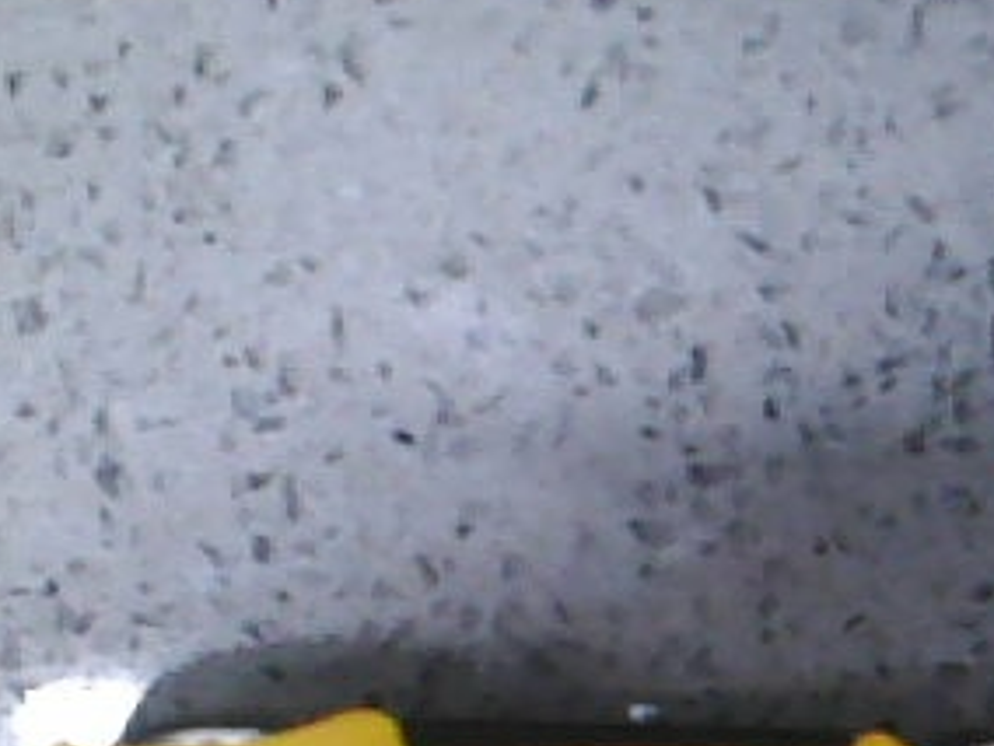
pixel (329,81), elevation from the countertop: 0 millimeters.
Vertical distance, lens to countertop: 149 millimeters.
